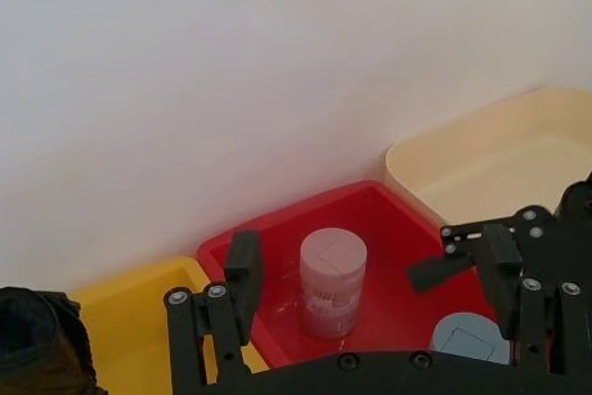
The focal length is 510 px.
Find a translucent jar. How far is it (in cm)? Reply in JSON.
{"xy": [333, 278], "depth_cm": 36.7}
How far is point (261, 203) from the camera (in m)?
0.425
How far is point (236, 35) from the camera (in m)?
0.331
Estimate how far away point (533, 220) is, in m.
0.225
